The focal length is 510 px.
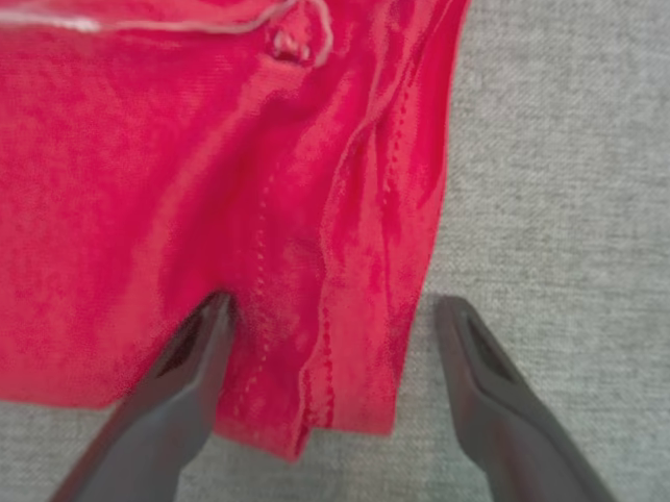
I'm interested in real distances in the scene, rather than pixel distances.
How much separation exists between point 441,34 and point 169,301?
0.07 meters

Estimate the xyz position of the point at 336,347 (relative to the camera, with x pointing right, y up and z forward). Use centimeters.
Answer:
(0.0, -1.8, 9.8)

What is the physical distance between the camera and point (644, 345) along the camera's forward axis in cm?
10.4

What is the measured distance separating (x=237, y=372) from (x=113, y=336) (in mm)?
25

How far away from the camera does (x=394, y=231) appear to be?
0.324ft

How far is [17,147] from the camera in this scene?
0.314 feet

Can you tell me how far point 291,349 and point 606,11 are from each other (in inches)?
3.68

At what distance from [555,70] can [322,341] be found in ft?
0.23

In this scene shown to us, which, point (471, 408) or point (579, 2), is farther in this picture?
point (579, 2)

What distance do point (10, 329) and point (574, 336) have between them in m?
0.11

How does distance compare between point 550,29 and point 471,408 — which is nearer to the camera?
point 471,408

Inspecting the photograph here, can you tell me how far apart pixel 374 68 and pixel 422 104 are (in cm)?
1.2

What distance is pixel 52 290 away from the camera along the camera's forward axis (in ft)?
0.32

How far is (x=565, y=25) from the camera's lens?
0.10 metres

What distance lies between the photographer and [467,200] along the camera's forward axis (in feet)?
0.34

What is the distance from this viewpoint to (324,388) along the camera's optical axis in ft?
0.32

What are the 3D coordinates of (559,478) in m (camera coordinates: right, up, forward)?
(0.029, -0.030, 0.067)

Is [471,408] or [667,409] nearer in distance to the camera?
[471,408]

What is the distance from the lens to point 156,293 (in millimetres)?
98

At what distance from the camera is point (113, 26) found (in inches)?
3.68

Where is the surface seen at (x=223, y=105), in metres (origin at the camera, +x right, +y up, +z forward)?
(-0.021, 0.027, 0.095)
